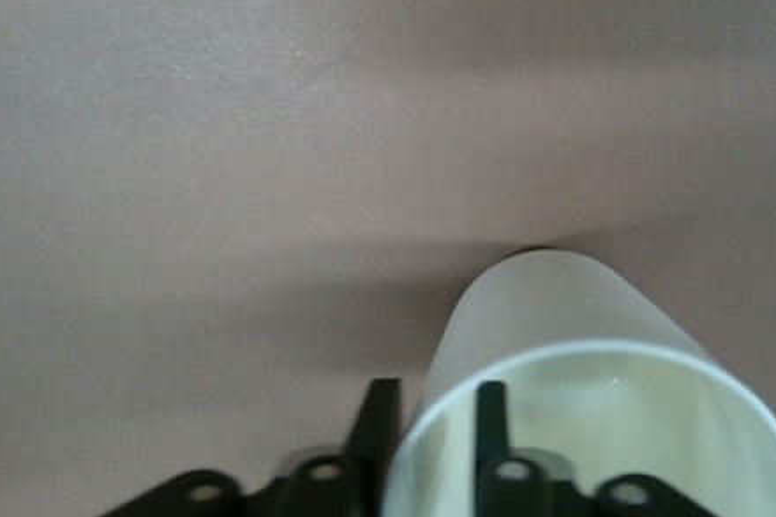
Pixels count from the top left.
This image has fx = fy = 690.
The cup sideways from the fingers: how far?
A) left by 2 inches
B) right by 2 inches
B
